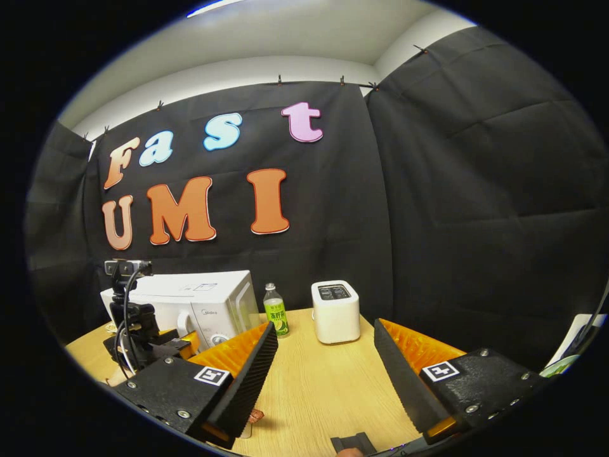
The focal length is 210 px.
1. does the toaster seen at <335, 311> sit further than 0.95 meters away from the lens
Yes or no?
No.
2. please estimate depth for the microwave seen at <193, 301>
Around 0.358 meters.
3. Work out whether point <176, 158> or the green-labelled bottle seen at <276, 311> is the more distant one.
Point <176, 158>.
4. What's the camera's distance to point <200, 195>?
Around 0.850 meters.
